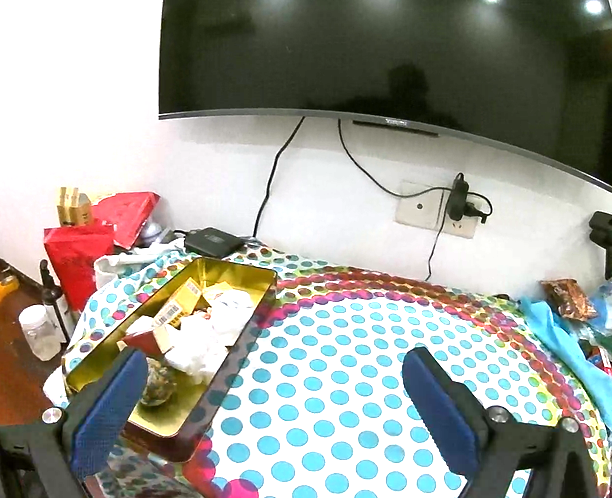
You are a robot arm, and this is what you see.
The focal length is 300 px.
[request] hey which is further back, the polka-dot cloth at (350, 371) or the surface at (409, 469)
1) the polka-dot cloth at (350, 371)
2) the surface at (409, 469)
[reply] 1
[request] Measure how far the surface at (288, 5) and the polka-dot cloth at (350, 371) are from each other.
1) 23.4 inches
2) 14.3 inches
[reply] 1
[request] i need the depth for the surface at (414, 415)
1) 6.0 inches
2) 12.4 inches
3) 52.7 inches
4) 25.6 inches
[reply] 2
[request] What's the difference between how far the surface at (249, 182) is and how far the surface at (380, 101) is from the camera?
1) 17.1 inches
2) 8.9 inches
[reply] 2
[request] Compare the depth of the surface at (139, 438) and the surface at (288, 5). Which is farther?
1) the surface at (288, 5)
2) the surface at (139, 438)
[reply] 1
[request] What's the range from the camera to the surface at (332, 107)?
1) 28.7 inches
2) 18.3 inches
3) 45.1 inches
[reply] 2
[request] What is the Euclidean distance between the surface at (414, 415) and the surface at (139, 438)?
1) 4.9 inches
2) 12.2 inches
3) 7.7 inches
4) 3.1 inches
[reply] 2
